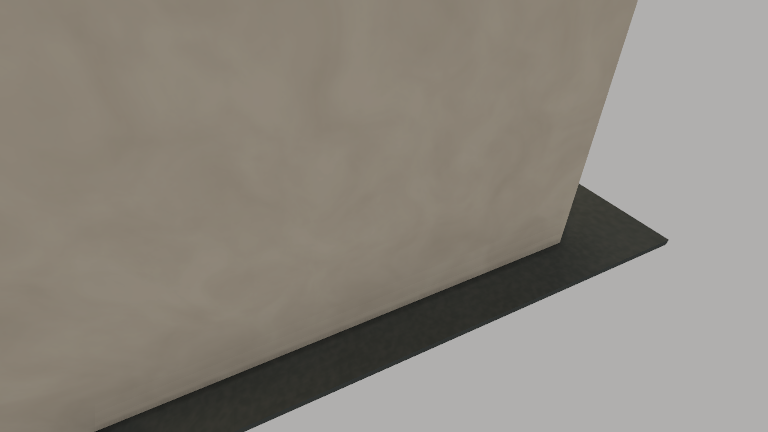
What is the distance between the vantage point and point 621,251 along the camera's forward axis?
234.8 cm

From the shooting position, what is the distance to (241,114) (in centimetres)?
115.9

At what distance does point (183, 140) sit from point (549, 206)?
2.059 metres

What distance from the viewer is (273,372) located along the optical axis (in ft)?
6.448

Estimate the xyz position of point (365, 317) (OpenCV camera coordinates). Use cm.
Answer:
(-12.0, 65.6, 212.9)

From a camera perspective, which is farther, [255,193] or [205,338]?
[205,338]

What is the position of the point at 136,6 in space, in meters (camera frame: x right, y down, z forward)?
(-0.680, -0.575, 0.904)

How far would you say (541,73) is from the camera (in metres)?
1.523

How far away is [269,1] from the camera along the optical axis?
1004 millimetres

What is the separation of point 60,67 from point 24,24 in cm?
10.9

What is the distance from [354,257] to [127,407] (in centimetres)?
150.0

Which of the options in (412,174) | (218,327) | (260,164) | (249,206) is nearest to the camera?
(260,164)

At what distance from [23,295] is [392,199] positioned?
1.511 metres

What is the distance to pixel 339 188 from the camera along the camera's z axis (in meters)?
1.486

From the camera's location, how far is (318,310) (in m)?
1.921

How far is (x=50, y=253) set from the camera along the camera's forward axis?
119.7 centimetres

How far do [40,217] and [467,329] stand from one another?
2.044 m

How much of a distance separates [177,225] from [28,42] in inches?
26.52

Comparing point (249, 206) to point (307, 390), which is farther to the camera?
point (307, 390)

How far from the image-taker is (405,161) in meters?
1.532

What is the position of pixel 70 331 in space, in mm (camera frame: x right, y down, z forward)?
(-1342, 495, 1410)

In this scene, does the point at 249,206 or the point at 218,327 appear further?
the point at 218,327

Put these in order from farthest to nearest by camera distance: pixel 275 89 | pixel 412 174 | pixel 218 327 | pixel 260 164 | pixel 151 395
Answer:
pixel 151 395 > pixel 218 327 > pixel 412 174 > pixel 260 164 > pixel 275 89
